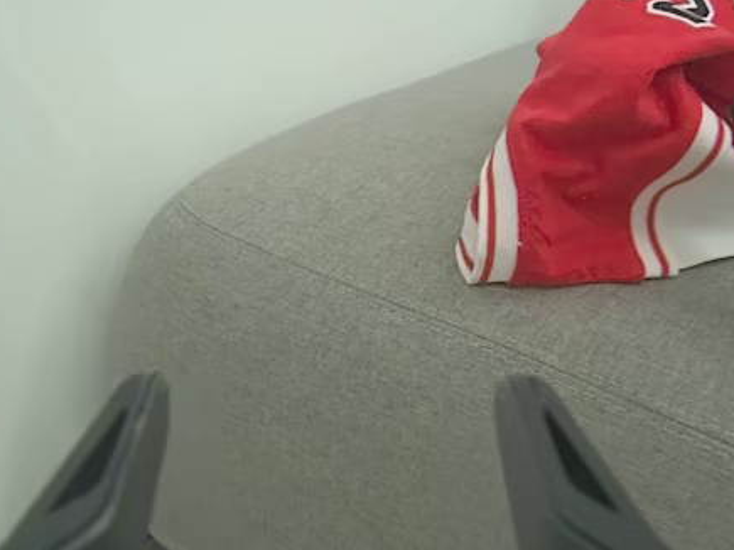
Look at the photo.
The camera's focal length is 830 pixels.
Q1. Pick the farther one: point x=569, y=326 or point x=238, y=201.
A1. point x=238, y=201

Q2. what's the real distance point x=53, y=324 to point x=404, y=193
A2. 9.1 inches

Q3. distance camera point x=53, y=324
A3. 19.3 inches

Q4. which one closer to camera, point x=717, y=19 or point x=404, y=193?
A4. point x=717, y=19

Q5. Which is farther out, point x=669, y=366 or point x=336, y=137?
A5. point x=336, y=137

